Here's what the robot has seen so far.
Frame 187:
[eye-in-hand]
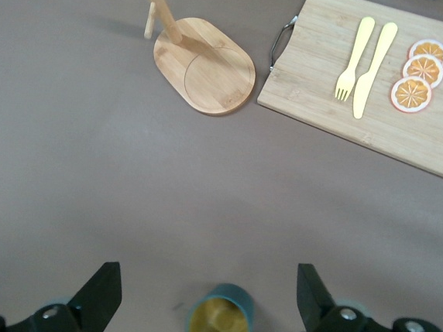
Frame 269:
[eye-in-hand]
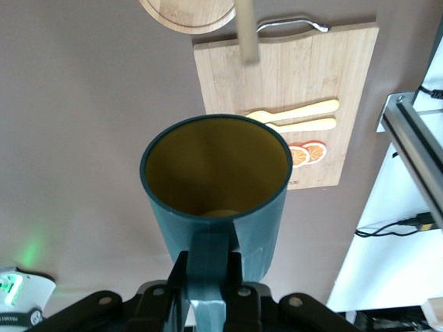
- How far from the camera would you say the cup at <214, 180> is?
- 21.0 centimeters
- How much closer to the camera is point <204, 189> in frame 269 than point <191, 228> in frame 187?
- 28.1 centimeters
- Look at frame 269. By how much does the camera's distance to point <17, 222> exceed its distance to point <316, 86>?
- 27.6 centimeters
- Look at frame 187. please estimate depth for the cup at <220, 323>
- 45.3 centimeters
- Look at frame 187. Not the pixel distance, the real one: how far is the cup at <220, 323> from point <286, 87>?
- 39.0 centimeters
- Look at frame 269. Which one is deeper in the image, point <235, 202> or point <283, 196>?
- Point <235, 202>
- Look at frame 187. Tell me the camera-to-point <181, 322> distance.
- 46.8 centimeters
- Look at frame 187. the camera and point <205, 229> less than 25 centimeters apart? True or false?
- False
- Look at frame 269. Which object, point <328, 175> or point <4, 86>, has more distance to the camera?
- Point <328, 175>
